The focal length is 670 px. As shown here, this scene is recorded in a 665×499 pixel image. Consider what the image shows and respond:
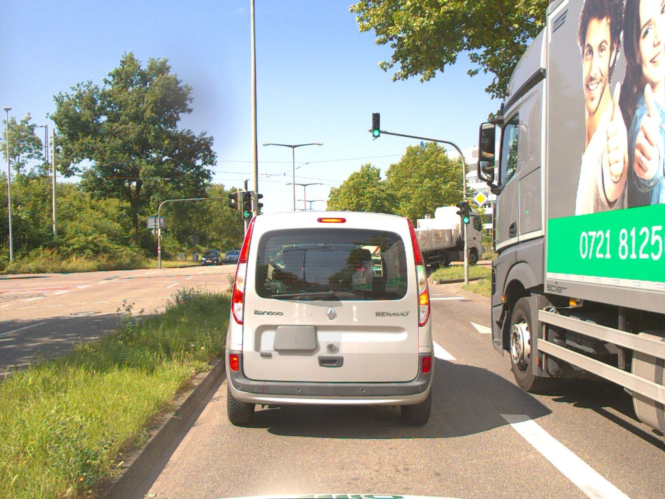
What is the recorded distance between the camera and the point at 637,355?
4886mm

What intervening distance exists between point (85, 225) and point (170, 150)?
19.9m

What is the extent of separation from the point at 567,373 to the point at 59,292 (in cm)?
2341

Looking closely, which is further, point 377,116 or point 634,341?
point 377,116

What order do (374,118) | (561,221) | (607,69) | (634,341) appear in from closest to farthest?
(634,341) → (607,69) → (561,221) → (374,118)

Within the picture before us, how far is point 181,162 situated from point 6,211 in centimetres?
2981

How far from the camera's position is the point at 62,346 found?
10823 millimetres

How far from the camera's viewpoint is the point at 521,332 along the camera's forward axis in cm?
746

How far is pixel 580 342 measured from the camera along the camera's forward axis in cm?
609

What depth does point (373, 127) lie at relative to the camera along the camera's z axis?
2392 cm

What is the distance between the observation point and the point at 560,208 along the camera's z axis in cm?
627

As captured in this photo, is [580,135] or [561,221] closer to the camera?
[580,135]

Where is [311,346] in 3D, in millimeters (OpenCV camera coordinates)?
(-173, 743, 5417)

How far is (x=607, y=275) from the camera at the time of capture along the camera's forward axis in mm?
5231

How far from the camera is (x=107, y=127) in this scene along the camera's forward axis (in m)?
72.3

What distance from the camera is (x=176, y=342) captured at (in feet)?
27.0

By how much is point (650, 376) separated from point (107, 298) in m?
20.3

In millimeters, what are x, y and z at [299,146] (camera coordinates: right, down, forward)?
(-2955, -8753, 60035)

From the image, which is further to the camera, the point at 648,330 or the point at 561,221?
the point at 561,221

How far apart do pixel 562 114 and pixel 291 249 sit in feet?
9.62

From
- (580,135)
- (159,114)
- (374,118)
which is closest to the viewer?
(580,135)

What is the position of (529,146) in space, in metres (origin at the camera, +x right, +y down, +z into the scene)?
(2.11, -1.05, 7.25)

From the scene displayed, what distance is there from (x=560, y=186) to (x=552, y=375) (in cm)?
176
